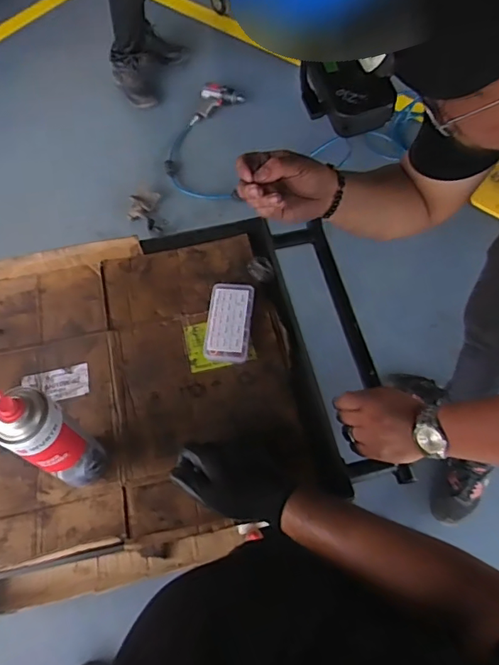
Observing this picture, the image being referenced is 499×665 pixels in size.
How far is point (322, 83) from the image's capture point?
385mm

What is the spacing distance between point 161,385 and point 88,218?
1.622 meters

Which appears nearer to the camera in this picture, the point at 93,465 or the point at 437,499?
the point at 93,465

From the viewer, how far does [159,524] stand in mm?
632

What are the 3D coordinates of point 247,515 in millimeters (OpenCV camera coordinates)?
(-4, 213, 575)

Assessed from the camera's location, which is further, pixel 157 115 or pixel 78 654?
pixel 157 115

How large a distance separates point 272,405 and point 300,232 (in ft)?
0.910

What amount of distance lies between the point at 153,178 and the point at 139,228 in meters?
0.409

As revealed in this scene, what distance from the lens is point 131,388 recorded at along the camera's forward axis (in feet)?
2.358

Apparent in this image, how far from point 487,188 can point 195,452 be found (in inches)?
67.05

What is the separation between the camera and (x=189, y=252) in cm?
82.8

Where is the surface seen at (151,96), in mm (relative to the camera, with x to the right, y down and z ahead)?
(-466, -1113, 2273)

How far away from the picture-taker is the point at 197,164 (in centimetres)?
198.4

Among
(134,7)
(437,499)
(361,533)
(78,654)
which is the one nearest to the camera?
(361,533)

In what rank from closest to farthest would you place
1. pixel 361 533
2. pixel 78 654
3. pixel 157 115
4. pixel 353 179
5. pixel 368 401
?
pixel 361 533 → pixel 368 401 → pixel 353 179 → pixel 78 654 → pixel 157 115

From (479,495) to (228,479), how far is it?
1.183 metres

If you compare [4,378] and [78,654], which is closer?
[4,378]

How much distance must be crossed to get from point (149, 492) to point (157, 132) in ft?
6.468

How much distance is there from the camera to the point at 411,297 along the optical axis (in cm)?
170.5

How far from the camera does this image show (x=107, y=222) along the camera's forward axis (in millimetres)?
2072

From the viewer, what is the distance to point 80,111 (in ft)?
7.619

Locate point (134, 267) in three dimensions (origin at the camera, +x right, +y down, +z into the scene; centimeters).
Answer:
(-19.3, -11.0, 81.1)

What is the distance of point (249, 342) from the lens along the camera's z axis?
0.741m
